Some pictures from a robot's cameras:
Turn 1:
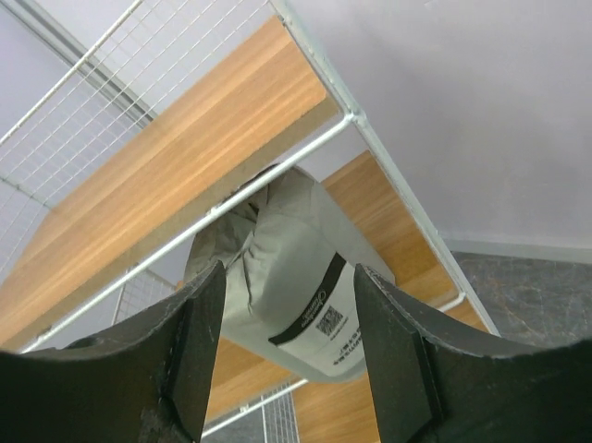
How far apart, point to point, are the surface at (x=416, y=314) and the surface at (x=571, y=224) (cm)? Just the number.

44.5

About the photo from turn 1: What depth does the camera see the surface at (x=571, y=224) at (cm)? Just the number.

42.3

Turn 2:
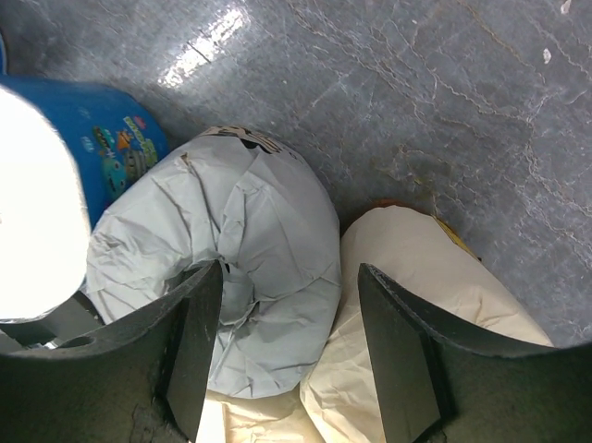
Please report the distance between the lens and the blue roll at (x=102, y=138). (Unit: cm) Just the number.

16.5

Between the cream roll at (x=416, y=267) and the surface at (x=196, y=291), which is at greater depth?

cream roll at (x=416, y=267)

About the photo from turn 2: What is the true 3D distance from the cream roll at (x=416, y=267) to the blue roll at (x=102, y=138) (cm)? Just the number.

15.3

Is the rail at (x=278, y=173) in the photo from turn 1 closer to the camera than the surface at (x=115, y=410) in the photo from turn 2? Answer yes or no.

No.

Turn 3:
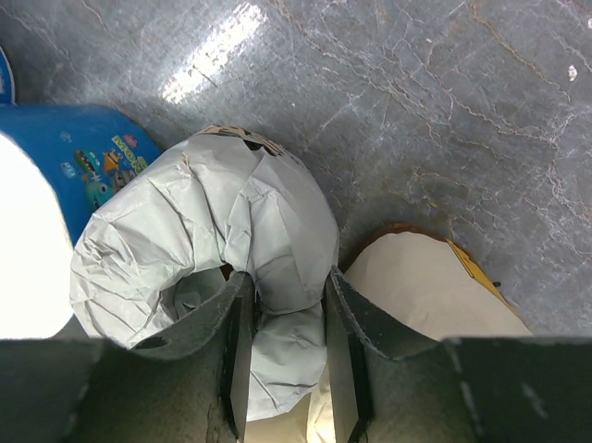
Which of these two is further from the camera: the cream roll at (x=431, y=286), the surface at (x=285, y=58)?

surface at (x=285, y=58)

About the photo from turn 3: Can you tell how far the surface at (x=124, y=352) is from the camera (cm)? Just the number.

3.6

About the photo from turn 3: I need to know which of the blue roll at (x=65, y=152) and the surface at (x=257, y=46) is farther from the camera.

surface at (x=257, y=46)

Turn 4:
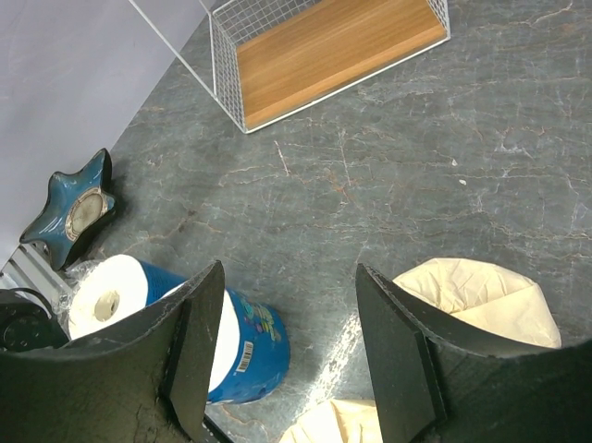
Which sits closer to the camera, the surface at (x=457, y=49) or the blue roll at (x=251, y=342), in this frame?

blue roll at (x=251, y=342)

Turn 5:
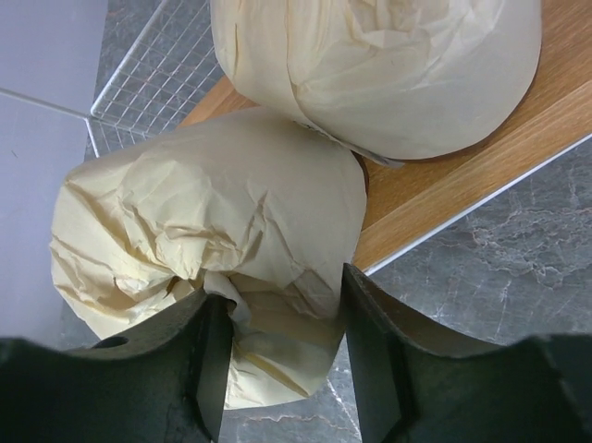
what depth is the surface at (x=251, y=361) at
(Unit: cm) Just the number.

12.4

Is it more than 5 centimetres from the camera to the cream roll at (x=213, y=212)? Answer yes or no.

Yes.

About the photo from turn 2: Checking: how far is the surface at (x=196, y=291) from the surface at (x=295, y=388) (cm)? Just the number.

9.5

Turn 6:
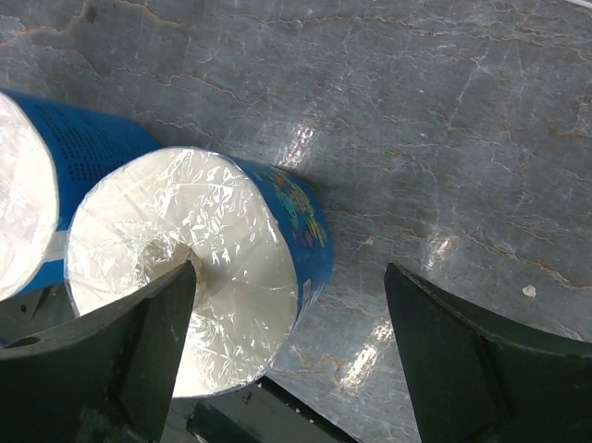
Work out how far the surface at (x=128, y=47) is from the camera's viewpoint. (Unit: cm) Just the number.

26.1

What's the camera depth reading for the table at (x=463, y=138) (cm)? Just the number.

21.4

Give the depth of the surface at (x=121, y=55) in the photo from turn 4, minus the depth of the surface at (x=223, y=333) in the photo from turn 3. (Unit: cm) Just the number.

61.8

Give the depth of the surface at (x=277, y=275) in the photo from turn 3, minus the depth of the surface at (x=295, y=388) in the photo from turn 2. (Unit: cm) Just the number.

-5.3

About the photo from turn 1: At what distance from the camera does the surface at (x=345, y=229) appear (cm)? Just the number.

21.2

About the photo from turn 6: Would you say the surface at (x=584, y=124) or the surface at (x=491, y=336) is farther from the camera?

surface at (x=584, y=124)

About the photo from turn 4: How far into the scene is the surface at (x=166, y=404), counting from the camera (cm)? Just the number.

8.3

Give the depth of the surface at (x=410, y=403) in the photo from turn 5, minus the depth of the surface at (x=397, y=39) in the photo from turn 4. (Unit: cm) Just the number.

-40.9

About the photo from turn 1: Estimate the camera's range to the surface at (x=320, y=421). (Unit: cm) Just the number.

48.8

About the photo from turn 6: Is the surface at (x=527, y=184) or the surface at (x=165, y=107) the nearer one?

surface at (x=527, y=184)

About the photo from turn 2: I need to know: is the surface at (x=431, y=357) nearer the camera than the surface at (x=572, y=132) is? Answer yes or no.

Yes.

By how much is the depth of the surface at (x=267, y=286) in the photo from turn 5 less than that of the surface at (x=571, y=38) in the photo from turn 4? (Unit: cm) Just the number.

27.2

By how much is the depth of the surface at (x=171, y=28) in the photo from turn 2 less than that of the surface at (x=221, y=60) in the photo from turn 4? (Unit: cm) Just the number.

33.8

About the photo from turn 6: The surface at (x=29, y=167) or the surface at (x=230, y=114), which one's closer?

surface at (x=29, y=167)

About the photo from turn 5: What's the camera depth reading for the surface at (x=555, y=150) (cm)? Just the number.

17.1

